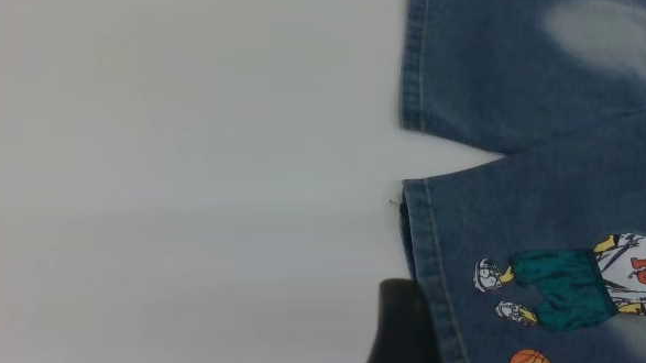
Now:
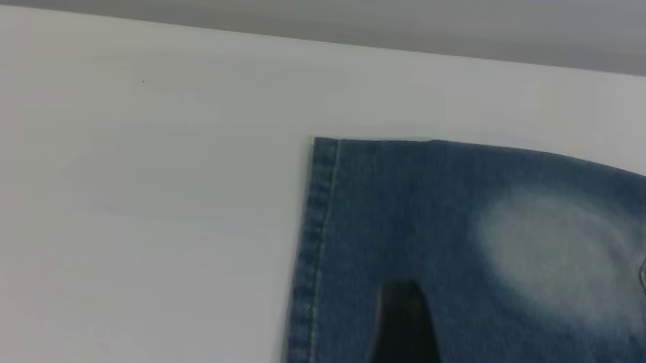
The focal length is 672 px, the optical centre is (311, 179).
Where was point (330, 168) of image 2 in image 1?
out of view
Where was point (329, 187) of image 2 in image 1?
[424, 8]
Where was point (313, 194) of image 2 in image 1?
[412, 12]
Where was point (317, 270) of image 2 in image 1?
[420, 55]
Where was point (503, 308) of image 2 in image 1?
[568, 67]
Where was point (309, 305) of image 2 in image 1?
[416, 75]
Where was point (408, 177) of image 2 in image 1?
out of view
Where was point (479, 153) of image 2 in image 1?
out of view
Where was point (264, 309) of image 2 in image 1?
[383, 78]
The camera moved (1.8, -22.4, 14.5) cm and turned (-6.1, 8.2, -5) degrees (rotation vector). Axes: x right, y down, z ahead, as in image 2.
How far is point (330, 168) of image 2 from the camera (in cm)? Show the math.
In image 1: out of view, so can't triangulate
Depth ≈ 47.8 cm
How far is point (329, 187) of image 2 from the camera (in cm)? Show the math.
In image 1: (424, 8)
Lens distortion: small
Corrected for the turn = (424, 8) rotated by (6.1, -8.2, 5) degrees = (347, -61)
Shift in y = -61 - 187 = -248 px
Pixels from centre = -61 - 179 = -240 px
Depth = (focal length × move down - pixels from centre × move ahead) / shift = (672 × (-22.4) - (-240) × 14.5) / (-248) = (-15052.8 - (-3480)) / (-248) = -11572.8 / (-248) = 46.7 cm
